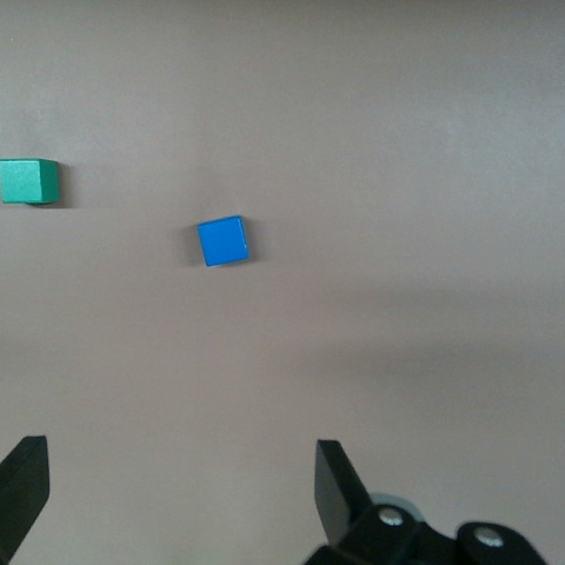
To move the green block seen at 27,179 onto the spot of the blue block seen at 223,236 by the shortest path, which way does it go in the image, right or left?
A) right
B) left
Answer:
A)
The green block seen at 27,179 would fall on which page of a book spread, right or left, if the image is printed mirrored?
A) right
B) left
Answer:
A)
